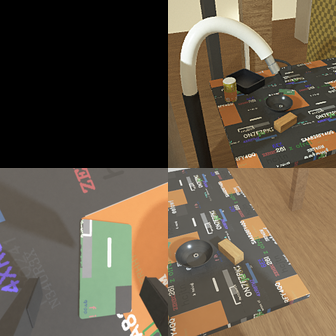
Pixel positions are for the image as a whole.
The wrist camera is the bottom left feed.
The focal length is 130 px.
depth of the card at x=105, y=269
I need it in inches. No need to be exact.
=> 5 inches
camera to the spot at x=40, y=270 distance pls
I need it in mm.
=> 98 millimetres
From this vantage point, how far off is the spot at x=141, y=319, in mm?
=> 133 millimetres
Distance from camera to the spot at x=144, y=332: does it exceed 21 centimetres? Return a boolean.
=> false
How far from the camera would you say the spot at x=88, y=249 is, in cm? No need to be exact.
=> 11 centimetres
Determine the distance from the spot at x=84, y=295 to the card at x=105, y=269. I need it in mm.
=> 30 millimetres
